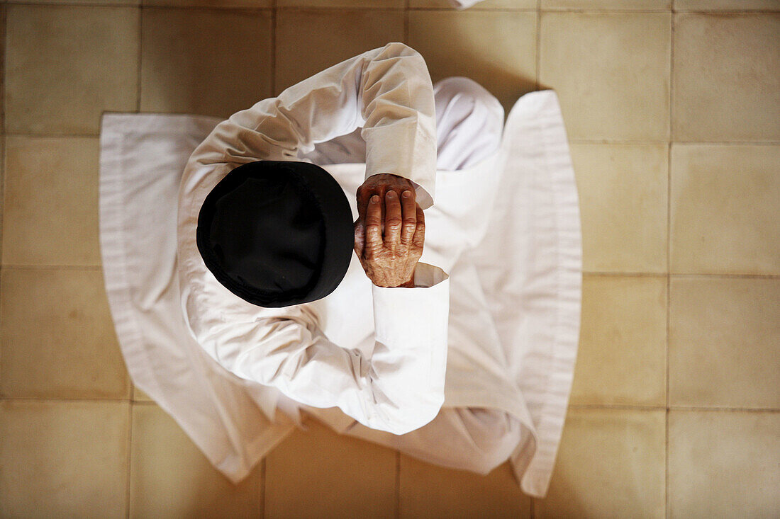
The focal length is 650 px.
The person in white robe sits 99 centimeters from the camera.
